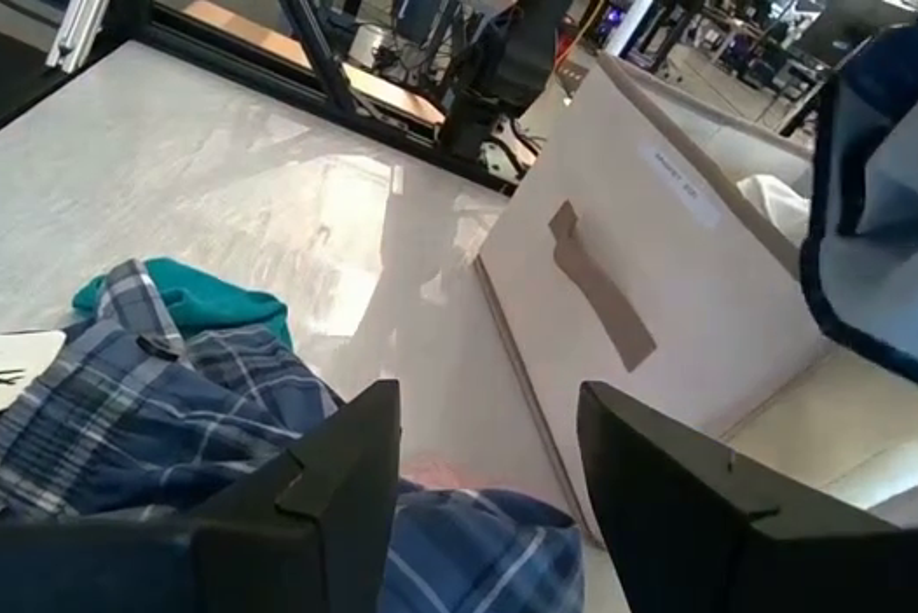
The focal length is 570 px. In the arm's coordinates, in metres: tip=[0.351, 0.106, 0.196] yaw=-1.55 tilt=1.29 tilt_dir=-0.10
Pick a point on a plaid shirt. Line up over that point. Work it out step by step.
Plaid shirt: pixel (156, 413)
Spot straight below the gripper: (449, 479)
Gap right in the image ~ -0.069 m
Gap up in the image ~ 0.030 m
Image right, in the arm's axes = (cos(yaw), sin(yaw)) = (cos(-1.55), sin(-1.55)) = (0.021, -1.000)
Image up, in the arm's axes = (-sin(yaw), cos(yaw)) = (1.000, 0.021)
Move = gap right * image right + gap up * image up = -0.069 * (0.021, -1.000) + 0.030 * (1.000, 0.021) = (0.029, 0.070) m
Goal = tip + move = (0.351, 0.106) + (0.029, 0.070) = (0.380, 0.176) m
Distance to move = sqrt(0.029**2 + 0.070**2) = 0.076 m
Lined up already (within 0.02 m)? 0.076 >= 0.02, so no
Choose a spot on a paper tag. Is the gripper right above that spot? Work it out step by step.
Paper tag: pixel (695, 201)
Spot straight below the gripper: (449, 479)
Gap right in the image ~ 0.149 m
Gap up in the image ~ 0.220 m
Image right, in the arm's axes = (cos(yaw), sin(yaw)) = (cos(-1.55), sin(-1.55)) = (0.021, -1.000)
Image up, in the arm's axes = (-sin(yaw), cos(yaw)) = (1.000, 0.021)
Move = gap right * image right + gap up * image up = 0.149 * (0.021, -1.000) + 0.220 * (1.000, 0.021) = (0.223, -0.144) m
Goal = tip + move = (0.351, 0.106) + (0.223, -0.144) = (0.574, -0.038) m
Distance to move = sqrt(0.223**2 + (-0.144)**2) = 0.265 m
Lined up (within 0.02 m)? 0.265 >= 0.02, so no
